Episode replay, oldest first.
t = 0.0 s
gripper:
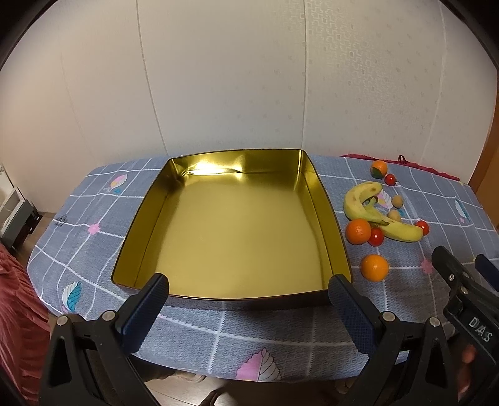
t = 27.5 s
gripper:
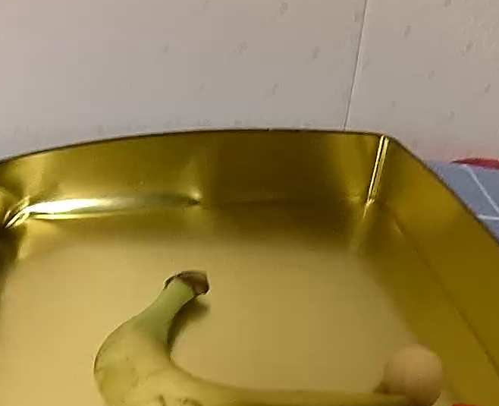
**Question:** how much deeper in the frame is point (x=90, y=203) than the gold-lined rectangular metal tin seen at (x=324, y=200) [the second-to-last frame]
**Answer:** 11 cm

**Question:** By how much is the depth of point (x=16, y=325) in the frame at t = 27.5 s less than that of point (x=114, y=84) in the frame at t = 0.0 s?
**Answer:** 14 cm

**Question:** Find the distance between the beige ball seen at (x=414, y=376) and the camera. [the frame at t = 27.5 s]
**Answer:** 17 cm

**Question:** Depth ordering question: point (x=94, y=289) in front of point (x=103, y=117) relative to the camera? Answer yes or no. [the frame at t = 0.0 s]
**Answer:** yes

